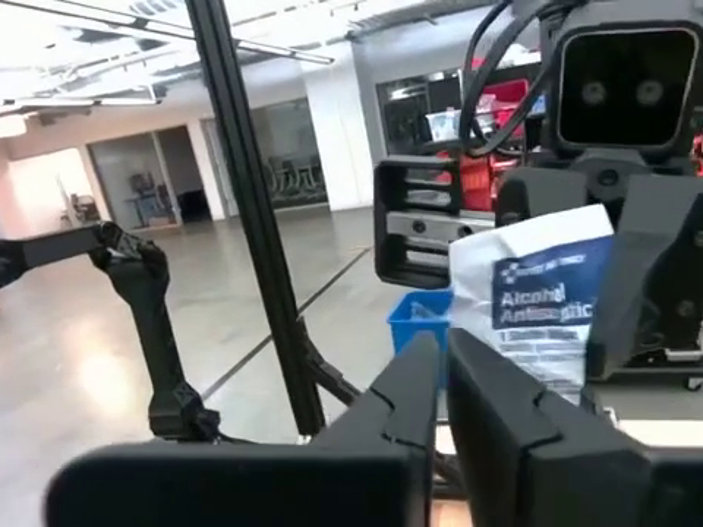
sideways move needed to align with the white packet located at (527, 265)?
2.4 centimeters right.
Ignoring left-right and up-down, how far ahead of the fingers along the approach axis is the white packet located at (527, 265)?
1.7 centimeters.
